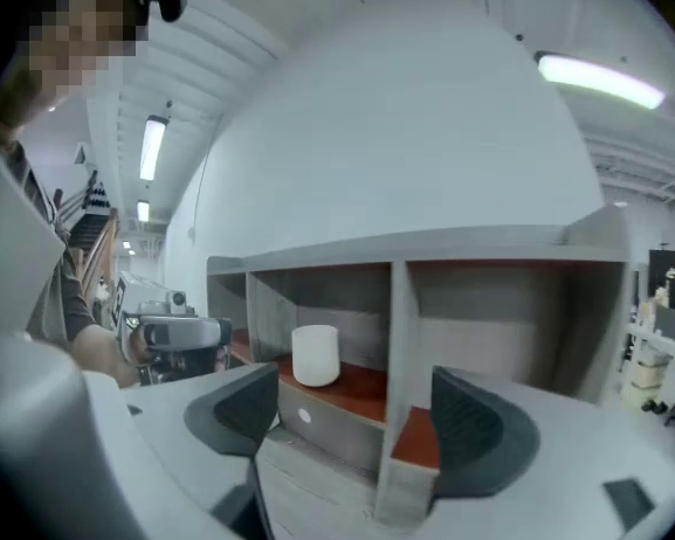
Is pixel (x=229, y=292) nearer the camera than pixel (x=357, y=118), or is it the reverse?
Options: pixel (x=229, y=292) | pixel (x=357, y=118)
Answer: pixel (x=357, y=118)
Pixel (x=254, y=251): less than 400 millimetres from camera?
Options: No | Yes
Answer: No
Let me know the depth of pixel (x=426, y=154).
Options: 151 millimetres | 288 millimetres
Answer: 288 millimetres
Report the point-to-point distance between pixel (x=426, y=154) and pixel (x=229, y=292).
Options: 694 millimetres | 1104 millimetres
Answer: 694 millimetres
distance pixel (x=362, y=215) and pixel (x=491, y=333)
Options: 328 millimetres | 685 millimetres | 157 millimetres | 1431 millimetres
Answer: 328 millimetres
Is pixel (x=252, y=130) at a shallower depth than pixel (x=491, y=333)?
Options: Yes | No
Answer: No
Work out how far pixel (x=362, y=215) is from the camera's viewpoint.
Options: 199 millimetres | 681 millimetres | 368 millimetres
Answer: 368 millimetres
